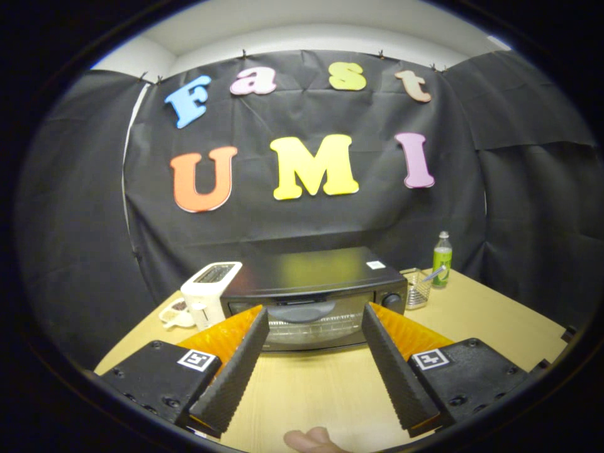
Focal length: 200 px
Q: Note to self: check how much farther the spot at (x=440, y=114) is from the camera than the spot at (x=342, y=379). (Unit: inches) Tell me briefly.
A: By about 17.8 inches.
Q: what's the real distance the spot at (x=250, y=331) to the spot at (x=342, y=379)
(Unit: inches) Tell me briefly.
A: Just about 11.3 inches.
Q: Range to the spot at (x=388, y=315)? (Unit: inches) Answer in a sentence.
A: Its depth is about 4.6 inches.
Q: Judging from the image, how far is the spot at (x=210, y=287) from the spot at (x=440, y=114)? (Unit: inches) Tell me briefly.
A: About 49.8 inches apart.
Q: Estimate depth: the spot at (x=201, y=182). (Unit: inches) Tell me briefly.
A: 29.3 inches, roughly.
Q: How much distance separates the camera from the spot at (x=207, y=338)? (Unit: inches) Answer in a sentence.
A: I'd say 3.5 inches.
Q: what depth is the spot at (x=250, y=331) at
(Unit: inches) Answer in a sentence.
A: Its depth is about 4.1 inches.
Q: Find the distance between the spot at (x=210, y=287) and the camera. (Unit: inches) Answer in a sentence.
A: I'd say 15.3 inches.
